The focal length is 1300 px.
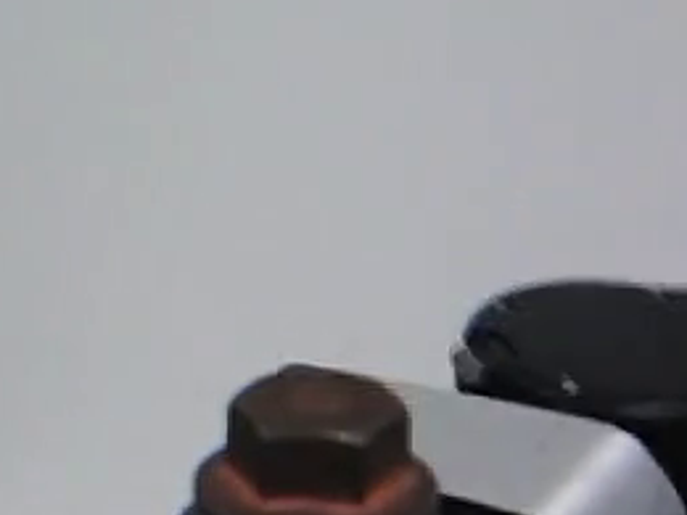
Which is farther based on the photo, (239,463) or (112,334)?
(112,334)

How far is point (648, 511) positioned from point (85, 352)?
588 mm

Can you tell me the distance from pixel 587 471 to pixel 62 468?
639mm

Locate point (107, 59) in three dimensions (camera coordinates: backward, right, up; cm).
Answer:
(-69.2, -12.7, 10.6)

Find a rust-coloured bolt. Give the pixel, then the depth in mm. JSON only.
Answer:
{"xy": [310, 455], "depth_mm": 99}

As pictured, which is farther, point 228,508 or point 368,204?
point 368,204

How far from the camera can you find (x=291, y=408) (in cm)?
10.2

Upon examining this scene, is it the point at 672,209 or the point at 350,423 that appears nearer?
the point at 350,423

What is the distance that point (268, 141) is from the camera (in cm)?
67.4

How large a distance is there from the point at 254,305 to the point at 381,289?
3.01 inches

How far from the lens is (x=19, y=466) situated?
80.9cm

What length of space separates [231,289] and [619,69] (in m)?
0.241

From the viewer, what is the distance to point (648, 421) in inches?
9.29

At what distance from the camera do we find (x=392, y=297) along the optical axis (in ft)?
2.210

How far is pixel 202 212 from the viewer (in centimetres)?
70.2

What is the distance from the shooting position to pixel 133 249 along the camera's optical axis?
72.6 centimetres

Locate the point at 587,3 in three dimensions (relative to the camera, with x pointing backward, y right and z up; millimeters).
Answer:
(-591, 109, 114)

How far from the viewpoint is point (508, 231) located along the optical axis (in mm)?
642
